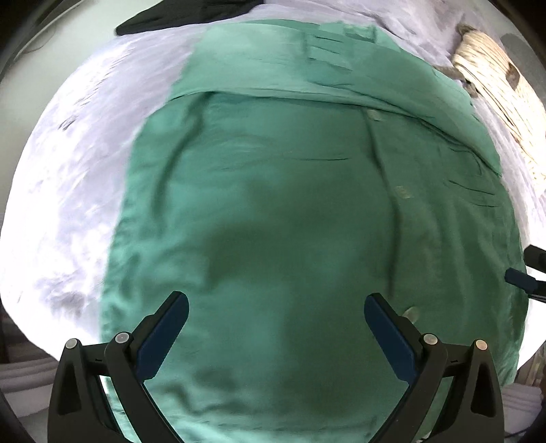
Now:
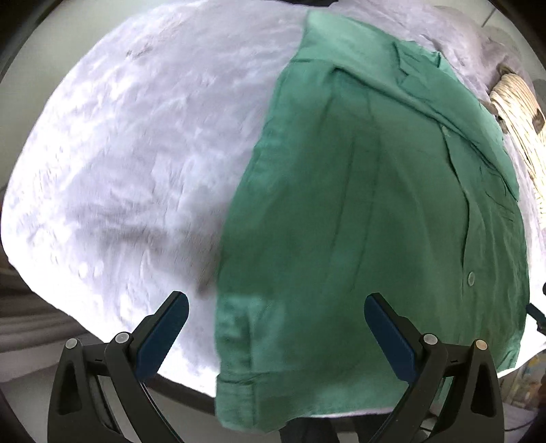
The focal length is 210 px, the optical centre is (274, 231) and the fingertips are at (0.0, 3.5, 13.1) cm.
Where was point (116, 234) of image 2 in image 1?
[59, 300]
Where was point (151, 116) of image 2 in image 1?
[66, 198]
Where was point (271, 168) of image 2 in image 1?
[129, 238]
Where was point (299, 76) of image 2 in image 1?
[155, 125]
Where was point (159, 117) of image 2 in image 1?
[69, 199]
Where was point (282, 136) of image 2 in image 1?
[135, 205]
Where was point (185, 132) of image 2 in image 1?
[86, 210]
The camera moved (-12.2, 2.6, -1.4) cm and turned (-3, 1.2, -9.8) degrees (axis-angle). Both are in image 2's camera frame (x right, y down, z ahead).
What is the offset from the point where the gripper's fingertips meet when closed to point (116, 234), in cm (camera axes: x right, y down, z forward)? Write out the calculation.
In image 1: (59, 300)
Lens distortion: too large to triangulate
Depth by eye ~ 14.8 cm
Right of the camera ~ -14.1 cm
Down from the camera ~ 0.2 cm
Offset = (right, down, depth) - fingertips = (-14.1, 0.2, 14.8) - (0.0, 3.5, 13.1) = (-14.1, -3.3, 1.7) cm
Between the fingers? no
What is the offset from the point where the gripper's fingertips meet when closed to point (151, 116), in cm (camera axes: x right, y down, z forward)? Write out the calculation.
In image 1: (66, 198)
Lens distortion: too large to triangulate
Depth by eye ~ 17.2 cm
Right of the camera ~ -13.4 cm
Down from the camera ~ -12.4 cm
Offset = (right, down, depth) - fingertips = (-13.4, -12.4, 17.2) - (0.0, 3.5, 13.1) = (-13.4, -15.9, 4.1) cm
Between the fingers? no
